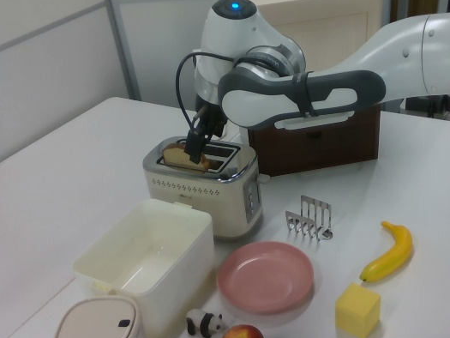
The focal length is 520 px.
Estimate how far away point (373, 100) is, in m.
0.72
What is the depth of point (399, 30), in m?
0.71
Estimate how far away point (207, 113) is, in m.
0.96
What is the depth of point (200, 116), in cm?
97.4
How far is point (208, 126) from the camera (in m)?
0.98
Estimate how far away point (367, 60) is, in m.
0.71
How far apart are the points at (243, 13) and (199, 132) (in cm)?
25.5
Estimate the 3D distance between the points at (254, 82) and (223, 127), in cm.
33.6
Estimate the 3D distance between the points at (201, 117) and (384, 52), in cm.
39.3
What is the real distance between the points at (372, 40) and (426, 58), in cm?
8.3
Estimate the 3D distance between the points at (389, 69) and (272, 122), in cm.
19.2
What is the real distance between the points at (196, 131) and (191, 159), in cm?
9.0
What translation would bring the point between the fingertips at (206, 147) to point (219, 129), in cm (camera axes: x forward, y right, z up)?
1.3, 2.6, 3.8
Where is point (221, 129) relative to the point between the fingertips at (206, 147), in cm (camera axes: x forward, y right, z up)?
1.1, 3.1, 3.6
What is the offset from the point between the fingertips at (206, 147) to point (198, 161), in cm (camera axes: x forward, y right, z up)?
-3.9, -1.1, -3.0
